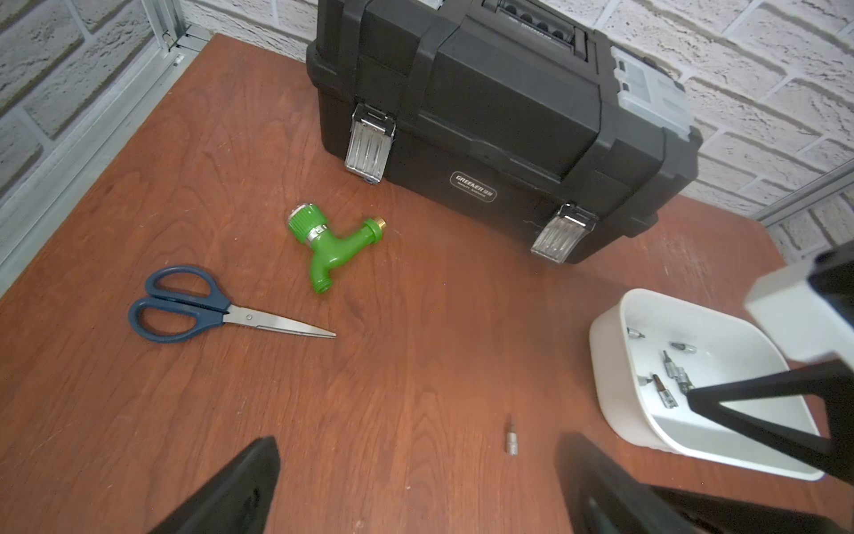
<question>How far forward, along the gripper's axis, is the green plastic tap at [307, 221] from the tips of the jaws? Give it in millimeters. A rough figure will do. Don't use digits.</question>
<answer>two hundred thirty-three millimetres</answer>
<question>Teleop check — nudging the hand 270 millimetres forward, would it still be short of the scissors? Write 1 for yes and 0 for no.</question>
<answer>0</answer>
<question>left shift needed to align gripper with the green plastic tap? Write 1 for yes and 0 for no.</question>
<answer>1</answer>
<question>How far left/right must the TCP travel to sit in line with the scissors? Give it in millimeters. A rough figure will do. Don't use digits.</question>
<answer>left by one hundred eighty-eight millimetres</answer>
